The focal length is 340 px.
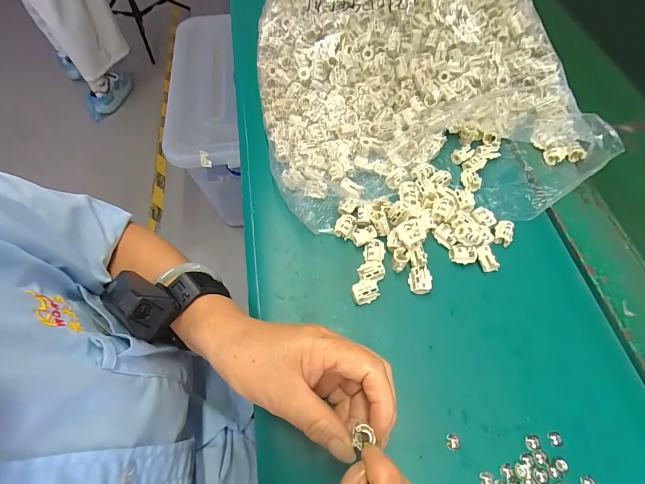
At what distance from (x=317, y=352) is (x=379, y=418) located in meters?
0.053

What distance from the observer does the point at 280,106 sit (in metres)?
0.378

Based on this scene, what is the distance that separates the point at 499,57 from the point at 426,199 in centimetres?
20.7

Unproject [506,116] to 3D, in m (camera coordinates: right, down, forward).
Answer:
(0.207, -0.141, 0.384)

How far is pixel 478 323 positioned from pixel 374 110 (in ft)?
0.799

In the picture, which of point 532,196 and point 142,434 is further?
point 532,196

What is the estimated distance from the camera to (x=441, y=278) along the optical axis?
12.21 inches

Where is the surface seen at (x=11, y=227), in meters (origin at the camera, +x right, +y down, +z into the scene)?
(-0.188, -0.009, 0.206)

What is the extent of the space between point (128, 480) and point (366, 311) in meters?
0.200

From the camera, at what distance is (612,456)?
246 mm

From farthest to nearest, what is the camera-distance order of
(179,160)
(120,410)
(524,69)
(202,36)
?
(202,36) → (179,160) → (524,69) → (120,410)

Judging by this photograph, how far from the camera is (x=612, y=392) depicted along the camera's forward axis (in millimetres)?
267

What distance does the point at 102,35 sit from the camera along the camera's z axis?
4.501 ft

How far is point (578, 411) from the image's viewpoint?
26.1cm

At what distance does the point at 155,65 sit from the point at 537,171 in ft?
6.202

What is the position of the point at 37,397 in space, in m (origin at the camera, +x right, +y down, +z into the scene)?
(-0.144, 0.079, 0.173)

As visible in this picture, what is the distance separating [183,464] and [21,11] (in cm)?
202.6

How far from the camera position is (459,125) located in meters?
0.382

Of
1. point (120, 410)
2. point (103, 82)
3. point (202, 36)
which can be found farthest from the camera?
point (103, 82)

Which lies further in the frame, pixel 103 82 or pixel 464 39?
pixel 103 82

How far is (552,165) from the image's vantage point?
1.196 ft

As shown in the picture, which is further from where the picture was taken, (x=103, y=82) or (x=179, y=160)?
(x=103, y=82)

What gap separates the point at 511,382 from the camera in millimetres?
270
